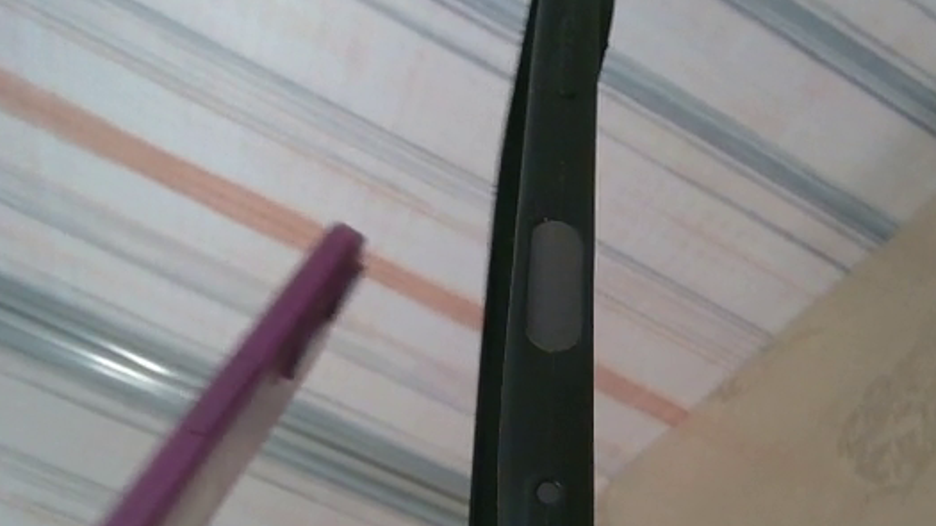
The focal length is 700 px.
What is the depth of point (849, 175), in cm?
46.9
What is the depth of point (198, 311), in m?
0.725
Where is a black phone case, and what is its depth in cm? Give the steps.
Position in the image: (553, 286)
Endpoints: (505, 335), (592, 337)
Apparent size = √((592 - 505)² + (337 - 335)²) = 87 px
Physical size ≈ 1.1 cm
Depth = focal length · physical size / apparent size = 700 · 1.1 / 87 = 8.9 cm
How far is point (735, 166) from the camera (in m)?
0.483
